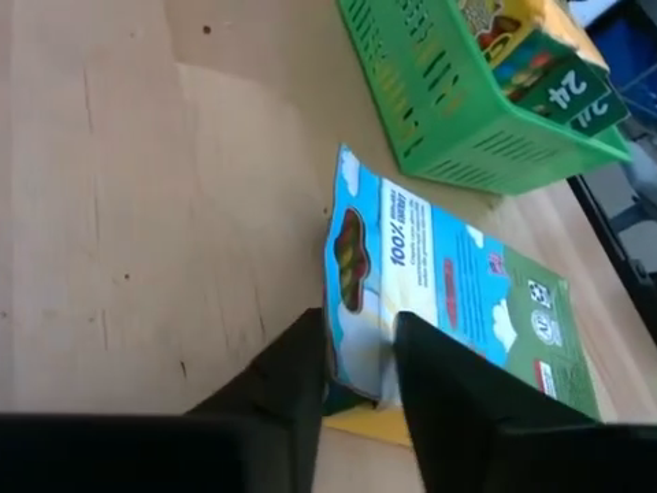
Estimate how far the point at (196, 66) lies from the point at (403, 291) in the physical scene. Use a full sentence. Measured point to point, the point at (403, 291) and the point at (196, 66) are 94 millimetres apart.
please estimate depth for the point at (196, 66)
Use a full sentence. The point at (196, 66) appears at a camera distance of 137 millimetres.
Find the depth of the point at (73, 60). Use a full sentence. The estimated depth of the point at (73, 60) from the camera is 111 millimetres.
